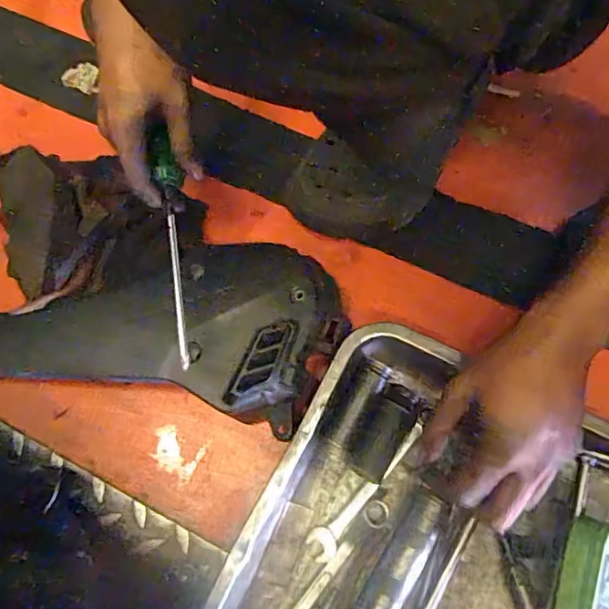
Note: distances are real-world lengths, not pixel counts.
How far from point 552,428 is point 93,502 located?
358 mm

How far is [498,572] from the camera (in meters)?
0.401

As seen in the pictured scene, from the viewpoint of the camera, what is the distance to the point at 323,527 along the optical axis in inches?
16.40

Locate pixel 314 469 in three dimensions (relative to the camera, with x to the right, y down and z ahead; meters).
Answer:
(0.008, 0.136, 0.425)

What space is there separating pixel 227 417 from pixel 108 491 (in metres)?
0.114

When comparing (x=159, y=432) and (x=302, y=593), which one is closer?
(x=302, y=593)

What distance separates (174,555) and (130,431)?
108 mm

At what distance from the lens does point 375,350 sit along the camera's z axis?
1.416 feet

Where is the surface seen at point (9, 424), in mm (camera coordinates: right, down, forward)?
(-260, 105, 457)

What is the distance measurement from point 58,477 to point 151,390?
3.93 inches

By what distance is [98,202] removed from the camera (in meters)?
0.501

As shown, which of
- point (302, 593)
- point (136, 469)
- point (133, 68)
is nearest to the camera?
point (133, 68)

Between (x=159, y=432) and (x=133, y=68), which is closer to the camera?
(x=133, y=68)

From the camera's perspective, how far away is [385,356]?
43.0 centimetres

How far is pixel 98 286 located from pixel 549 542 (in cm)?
44.3

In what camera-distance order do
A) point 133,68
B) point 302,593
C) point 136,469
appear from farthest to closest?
1. point 136,469
2. point 302,593
3. point 133,68

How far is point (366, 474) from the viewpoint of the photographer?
1.323ft

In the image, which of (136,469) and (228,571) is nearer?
(228,571)

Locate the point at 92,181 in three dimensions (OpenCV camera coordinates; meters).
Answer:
(-0.212, -0.124, 0.508)

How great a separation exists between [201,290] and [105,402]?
0.432 feet

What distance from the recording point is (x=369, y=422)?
0.418 meters

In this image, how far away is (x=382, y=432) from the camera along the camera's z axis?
41.5 cm

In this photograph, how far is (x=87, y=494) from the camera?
0.431 m
